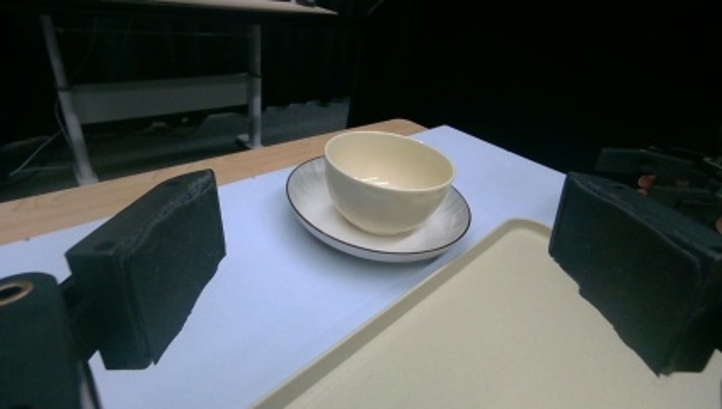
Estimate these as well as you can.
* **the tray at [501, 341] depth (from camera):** 26.6 cm.
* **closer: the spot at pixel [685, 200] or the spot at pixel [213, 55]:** The spot at pixel [685, 200].
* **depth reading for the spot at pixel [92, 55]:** 161.1 cm.
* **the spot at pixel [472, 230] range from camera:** 39.1 cm.
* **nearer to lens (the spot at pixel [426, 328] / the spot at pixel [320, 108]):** The spot at pixel [426, 328].
